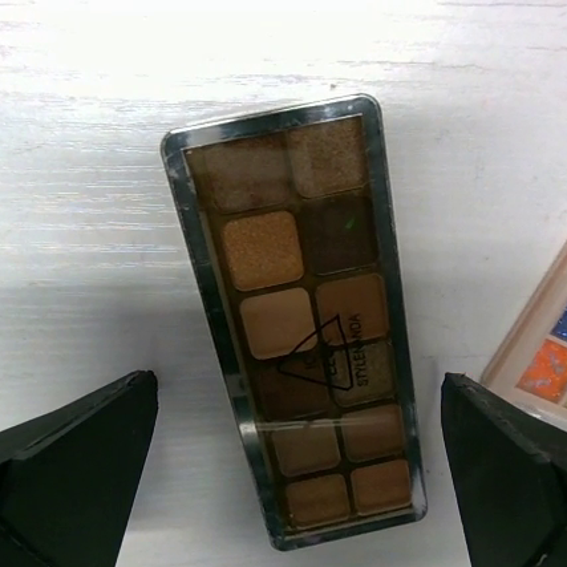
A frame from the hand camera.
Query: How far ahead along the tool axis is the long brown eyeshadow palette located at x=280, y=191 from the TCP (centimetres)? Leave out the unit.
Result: 2.6
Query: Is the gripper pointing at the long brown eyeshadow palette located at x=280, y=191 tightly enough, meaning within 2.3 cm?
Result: no
